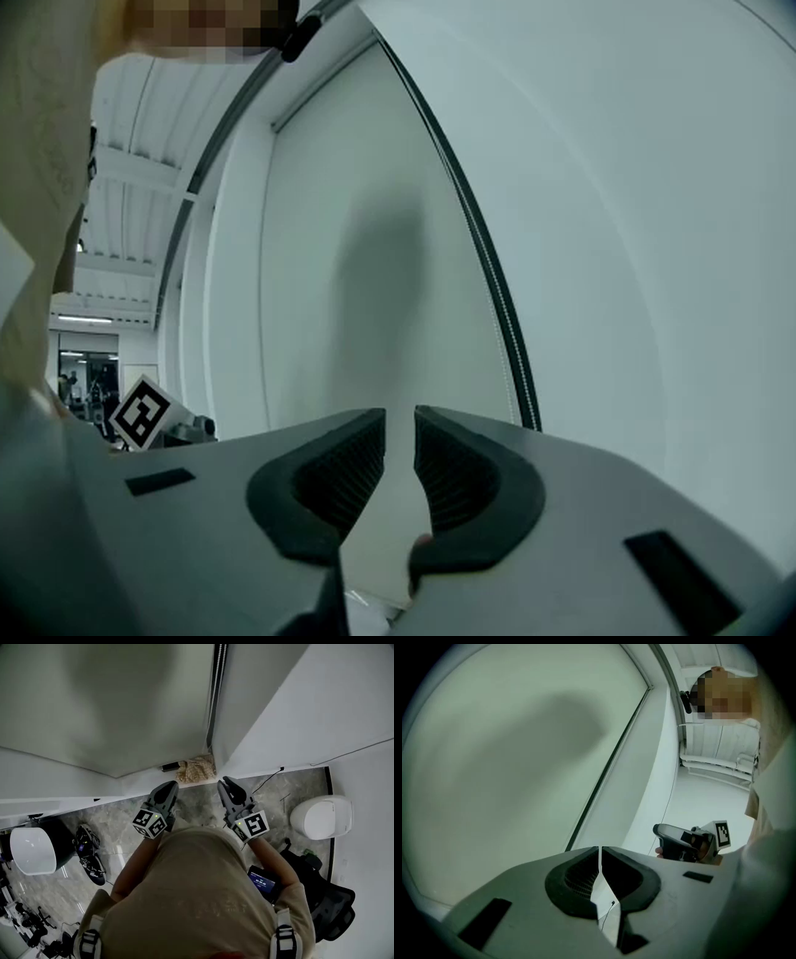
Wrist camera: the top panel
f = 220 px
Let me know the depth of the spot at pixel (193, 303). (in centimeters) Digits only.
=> 117.9
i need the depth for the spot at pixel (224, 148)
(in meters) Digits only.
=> 0.959
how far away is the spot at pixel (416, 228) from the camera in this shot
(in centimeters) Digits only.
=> 47.2
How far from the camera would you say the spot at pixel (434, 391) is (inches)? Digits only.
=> 16.6
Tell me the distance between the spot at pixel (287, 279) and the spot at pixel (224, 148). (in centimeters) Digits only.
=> 123.4
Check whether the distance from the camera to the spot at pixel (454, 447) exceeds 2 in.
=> yes
